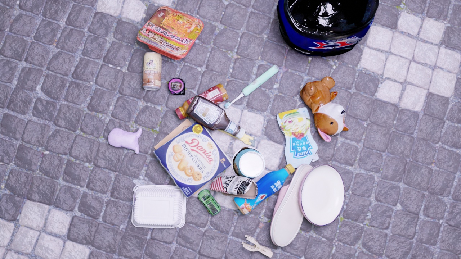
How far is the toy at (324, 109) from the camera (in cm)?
106.1
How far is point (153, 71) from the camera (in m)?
1.052
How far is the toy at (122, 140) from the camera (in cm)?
107.2
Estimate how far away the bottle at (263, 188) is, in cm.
105.8
